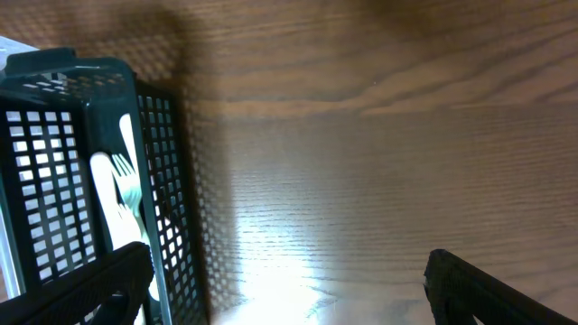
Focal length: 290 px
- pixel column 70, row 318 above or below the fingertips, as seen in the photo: below
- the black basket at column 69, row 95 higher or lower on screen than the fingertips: higher
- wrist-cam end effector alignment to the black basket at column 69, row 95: left by 19.9 cm / up by 1.6 cm
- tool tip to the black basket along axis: 19.1 cm
